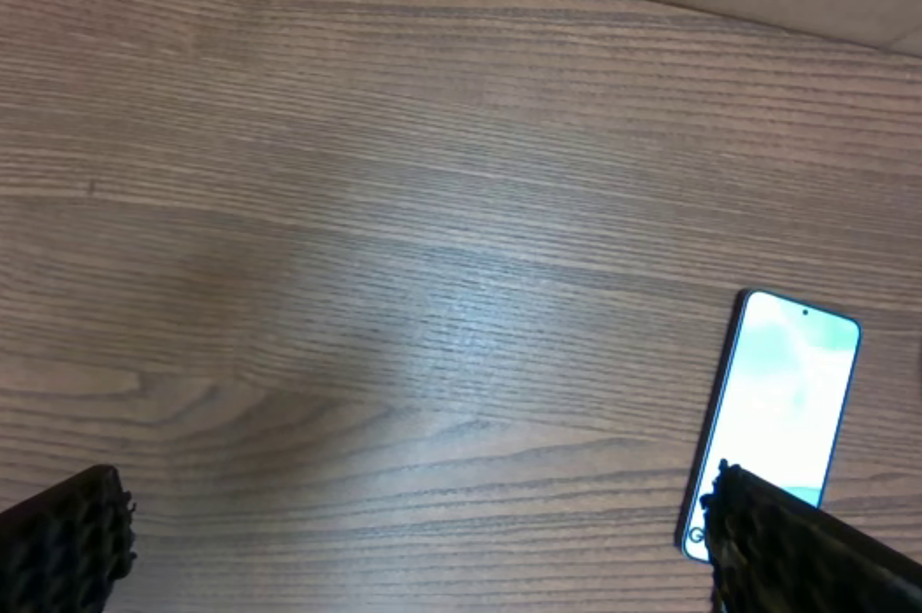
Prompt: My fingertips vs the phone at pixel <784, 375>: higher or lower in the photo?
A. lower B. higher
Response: A

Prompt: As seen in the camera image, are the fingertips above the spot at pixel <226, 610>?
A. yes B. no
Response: A

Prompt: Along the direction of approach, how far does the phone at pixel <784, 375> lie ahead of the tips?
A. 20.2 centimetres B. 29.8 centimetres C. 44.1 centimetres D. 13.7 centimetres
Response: A

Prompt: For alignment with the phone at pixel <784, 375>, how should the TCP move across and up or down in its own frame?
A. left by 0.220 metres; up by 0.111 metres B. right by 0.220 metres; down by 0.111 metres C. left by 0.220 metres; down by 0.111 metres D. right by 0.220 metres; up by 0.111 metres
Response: B

